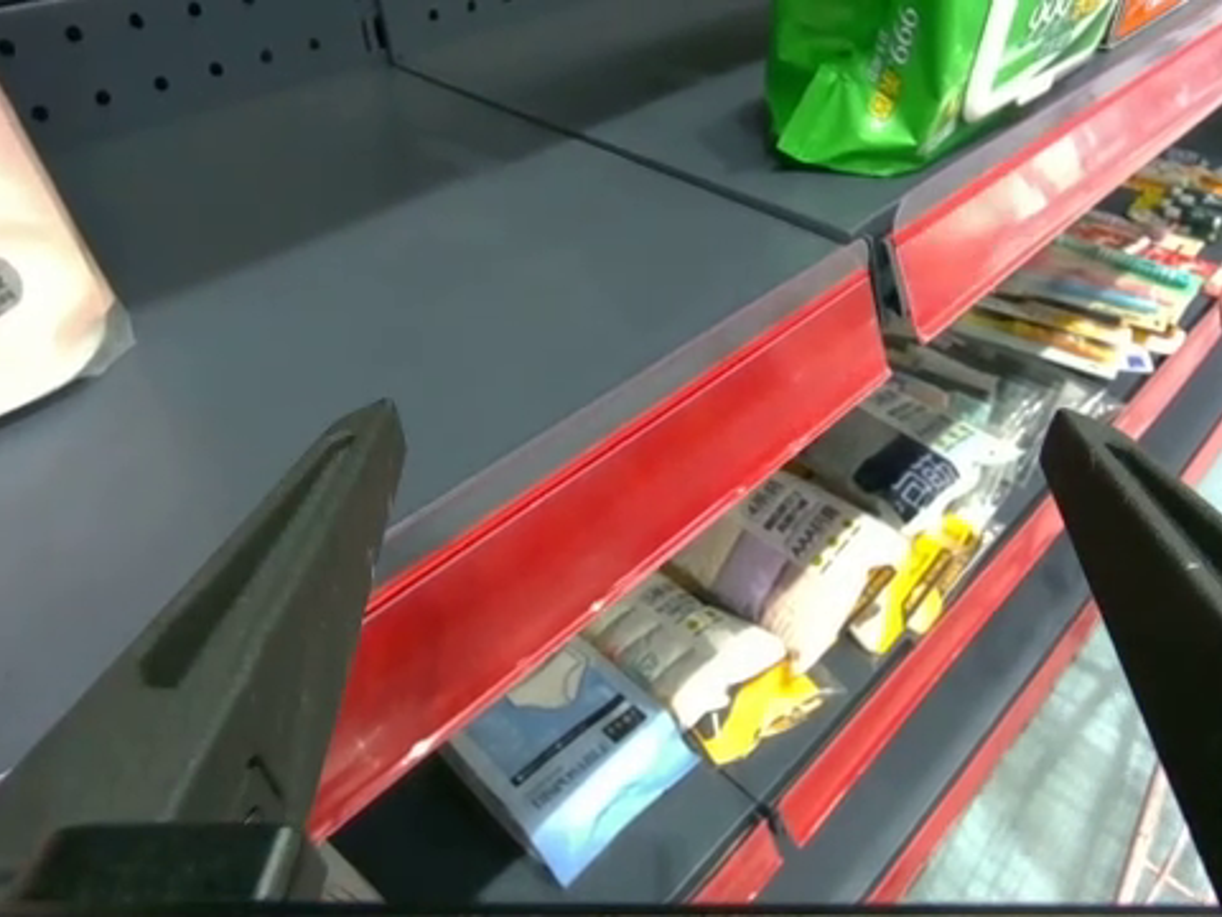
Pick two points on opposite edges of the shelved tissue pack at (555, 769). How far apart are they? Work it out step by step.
Physical size ≈ 12.5 cm
Edge pixels: (502, 819), (642, 689)
Apparent size = √((642 − 502)² + (819 − 689)²) = 191 px
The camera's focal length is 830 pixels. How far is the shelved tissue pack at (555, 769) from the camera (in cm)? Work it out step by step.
Distance = focal length × physical size / apparent size = 830 × 12.5 / 191 = 54.3 cm
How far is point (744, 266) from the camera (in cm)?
26.9
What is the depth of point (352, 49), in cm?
43.3
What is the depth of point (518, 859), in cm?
53.7
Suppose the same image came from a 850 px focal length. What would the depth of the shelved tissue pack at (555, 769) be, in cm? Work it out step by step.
Distance = focal length × physical size / apparent size = 850 × 12.5 / 191 = 55.6 cm
